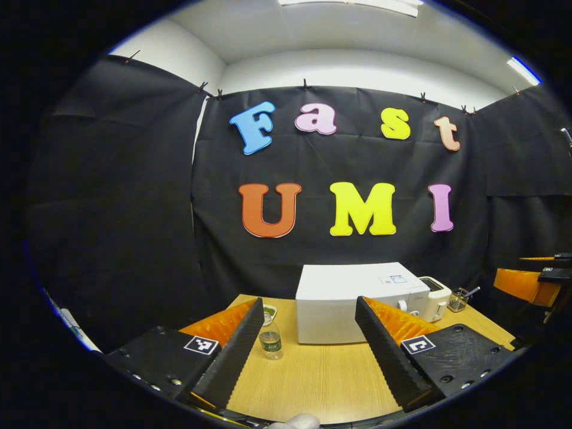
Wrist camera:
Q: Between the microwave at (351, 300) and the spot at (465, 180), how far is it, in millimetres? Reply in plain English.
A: The Euclidean distance from the spot at (465, 180) to the microwave at (351, 300) measures 1045 mm.
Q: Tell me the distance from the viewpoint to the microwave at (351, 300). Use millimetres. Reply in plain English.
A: The estimated depth of the microwave at (351, 300) from the camera is 425 mm.
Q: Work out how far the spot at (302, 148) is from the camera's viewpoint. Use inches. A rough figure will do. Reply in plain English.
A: In camera coordinates, the spot at (302, 148) has a depth of 36 in.
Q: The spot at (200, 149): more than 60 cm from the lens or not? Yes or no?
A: Yes
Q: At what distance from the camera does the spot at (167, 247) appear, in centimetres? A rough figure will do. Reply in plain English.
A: The spot at (167, 247) lies at roughly 75 cm from the camera.
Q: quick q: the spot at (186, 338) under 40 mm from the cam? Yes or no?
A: No
